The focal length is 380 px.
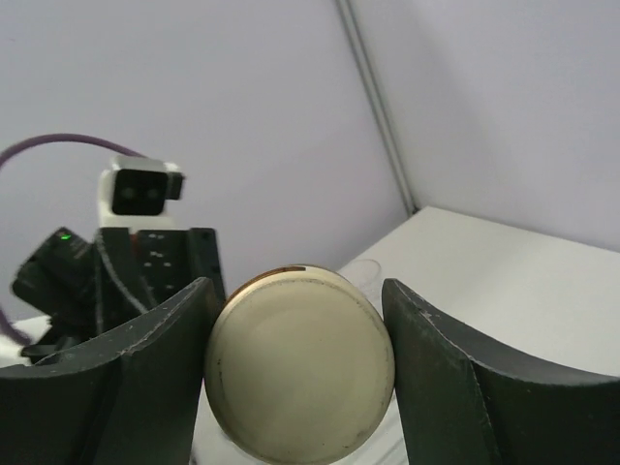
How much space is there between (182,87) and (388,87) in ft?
1.441

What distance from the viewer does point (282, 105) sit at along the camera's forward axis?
2.579 ft

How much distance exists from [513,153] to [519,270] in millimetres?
206

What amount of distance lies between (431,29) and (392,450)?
67.4 centimetres

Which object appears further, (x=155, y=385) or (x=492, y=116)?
(x=492, y=116)

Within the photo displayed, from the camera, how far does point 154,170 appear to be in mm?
290

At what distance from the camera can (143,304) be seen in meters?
0.232

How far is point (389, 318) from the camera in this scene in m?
0.137

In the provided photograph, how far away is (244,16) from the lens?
27.98 inches

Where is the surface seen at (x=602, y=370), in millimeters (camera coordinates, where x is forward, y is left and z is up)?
(457, -356, -164)

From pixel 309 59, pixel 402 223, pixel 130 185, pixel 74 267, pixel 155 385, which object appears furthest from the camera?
pixel 402 223

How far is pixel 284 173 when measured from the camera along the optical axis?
0.824 metres

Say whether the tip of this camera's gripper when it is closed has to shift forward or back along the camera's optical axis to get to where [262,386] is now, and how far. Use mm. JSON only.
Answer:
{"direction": "back", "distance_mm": 25}

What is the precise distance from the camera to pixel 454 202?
87.0cm

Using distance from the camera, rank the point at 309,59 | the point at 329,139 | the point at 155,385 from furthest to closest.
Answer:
1. the point at 329,139
2. the point at 309,59
3. the point at 155,385

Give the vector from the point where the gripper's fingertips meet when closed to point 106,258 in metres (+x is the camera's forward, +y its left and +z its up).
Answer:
(0.101, 0.132, 0.005)

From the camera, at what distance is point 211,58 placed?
70.2 centimetres

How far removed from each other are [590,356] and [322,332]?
51.2 centimetres

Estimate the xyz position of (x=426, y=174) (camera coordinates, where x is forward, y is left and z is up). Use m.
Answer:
(0.898, -0.277, 0.144)

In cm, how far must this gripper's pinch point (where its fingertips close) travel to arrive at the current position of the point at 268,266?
71.7

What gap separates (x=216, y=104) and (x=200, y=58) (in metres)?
0.083

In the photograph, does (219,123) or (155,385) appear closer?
(155,385)

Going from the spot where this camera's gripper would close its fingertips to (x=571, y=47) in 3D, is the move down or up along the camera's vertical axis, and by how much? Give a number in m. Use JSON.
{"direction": "up", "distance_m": 0.270}

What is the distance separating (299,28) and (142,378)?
81.8 cm

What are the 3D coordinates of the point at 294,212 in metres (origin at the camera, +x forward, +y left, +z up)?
(0.856, 0.036, 0.052)

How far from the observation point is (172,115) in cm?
69.6
